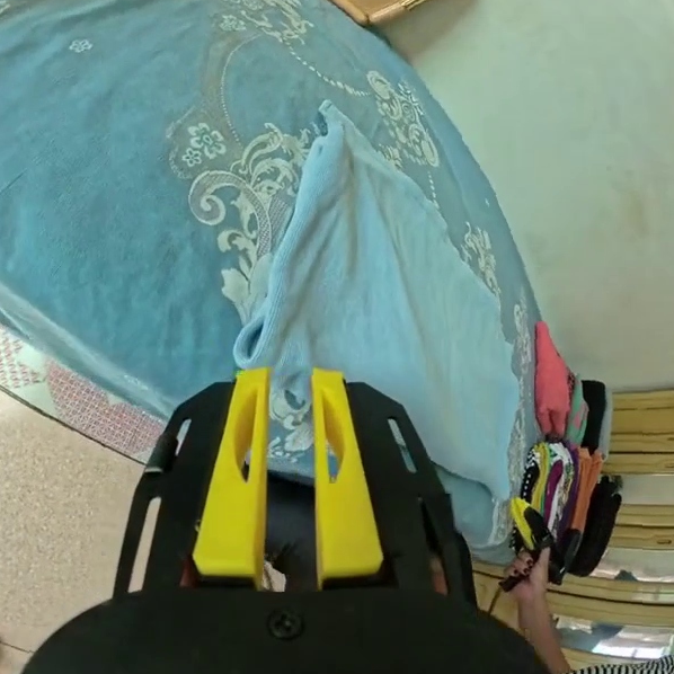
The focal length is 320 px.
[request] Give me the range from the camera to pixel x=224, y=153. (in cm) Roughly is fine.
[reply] 33 centimetres
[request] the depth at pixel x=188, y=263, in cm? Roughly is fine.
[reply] 28 centimetres
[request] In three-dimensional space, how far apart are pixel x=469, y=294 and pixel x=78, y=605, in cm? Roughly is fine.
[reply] 147 centimetres
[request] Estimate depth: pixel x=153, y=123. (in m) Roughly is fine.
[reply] 0.26 metres
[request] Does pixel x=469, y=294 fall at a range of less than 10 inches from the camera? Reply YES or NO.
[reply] NO
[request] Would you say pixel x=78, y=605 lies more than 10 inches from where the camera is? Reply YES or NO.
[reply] YES
